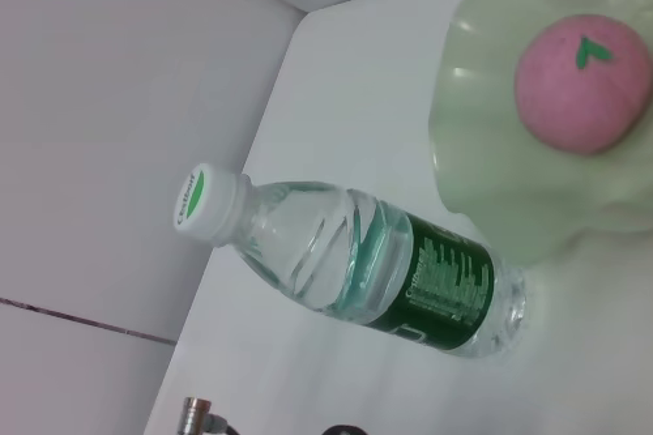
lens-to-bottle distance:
34.9 cm
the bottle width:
5.8 cm
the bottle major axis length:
17.9 cm
